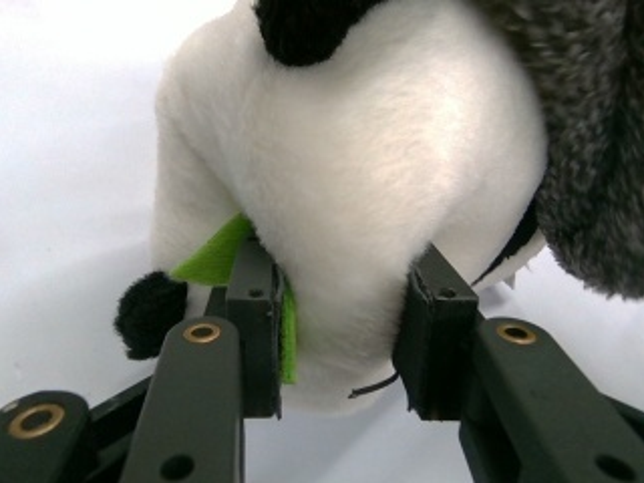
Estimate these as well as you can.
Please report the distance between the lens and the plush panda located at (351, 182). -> 79 millimeters
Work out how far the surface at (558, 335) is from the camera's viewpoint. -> 325 millimeters
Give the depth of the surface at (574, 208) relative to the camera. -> 130 millimeters
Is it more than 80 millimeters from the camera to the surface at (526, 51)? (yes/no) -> yes
